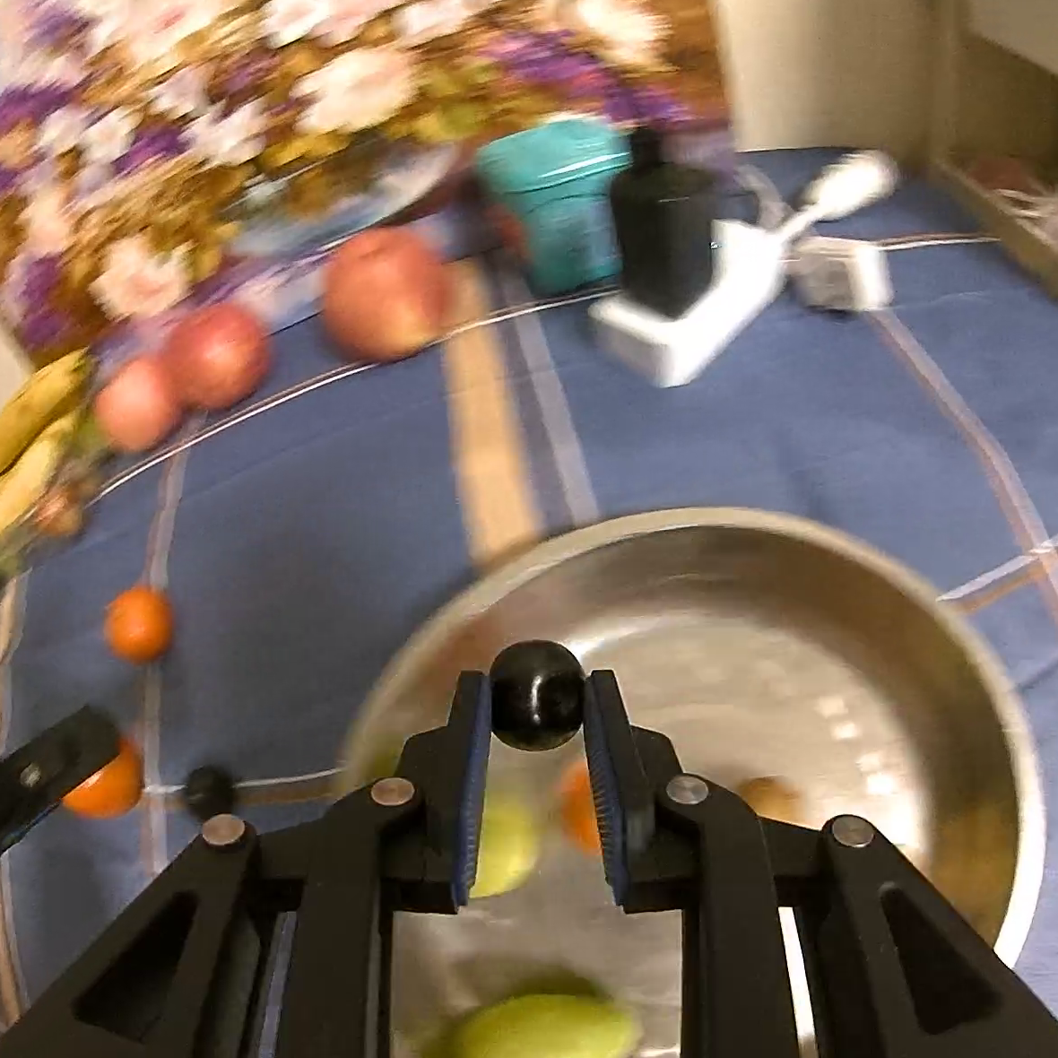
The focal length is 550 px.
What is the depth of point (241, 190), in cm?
26.4
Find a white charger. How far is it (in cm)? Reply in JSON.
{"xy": [704, 307], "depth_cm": 22.0}
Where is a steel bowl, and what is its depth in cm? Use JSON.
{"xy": [937, 648], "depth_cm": 13.2}
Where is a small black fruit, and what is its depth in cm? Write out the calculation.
Location: (535, 706)
Endpoints: (534, 640), (542, 750)
Size in the image = sqrt((542 - 534)^2 + (750 - 640)^2) = 110 px
Actual size ≈ 2.4 cm
Depth = focal length * actual size / size in the image = 550 * 2.4 / 110 = 12.0 cm
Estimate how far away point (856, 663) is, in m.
0.153
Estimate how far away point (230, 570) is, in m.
0.241
